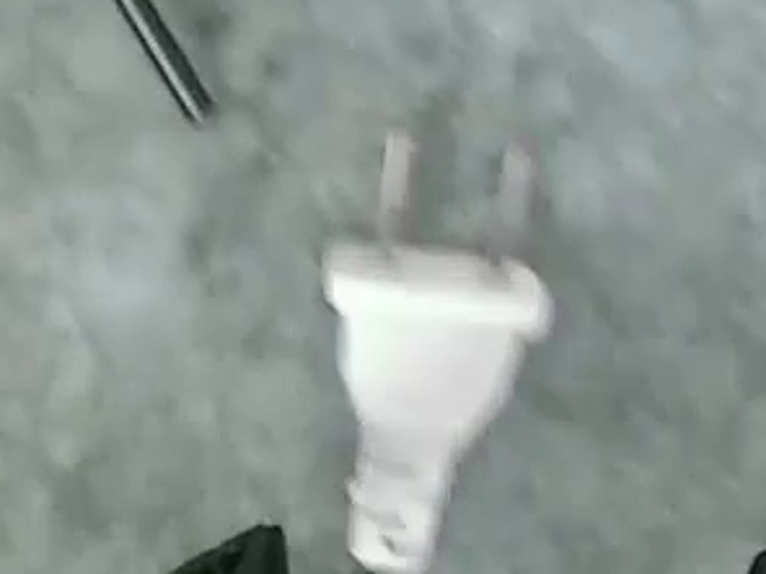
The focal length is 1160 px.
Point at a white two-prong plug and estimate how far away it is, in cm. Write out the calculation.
Pixel: (443, 321)
Opposite edges: (340, 363), (523, 345)
Apparent size = sqrt((523 - 340)^2 + (363 - 345)^2) = 184 px
Real size: about 2.3 cm
Depth = focal length * real size / apparent size = 1160 * 2.3 / 184 = 14.5 cm
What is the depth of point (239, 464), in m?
0.151
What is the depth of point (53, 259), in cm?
13.9
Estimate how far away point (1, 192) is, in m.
0.136
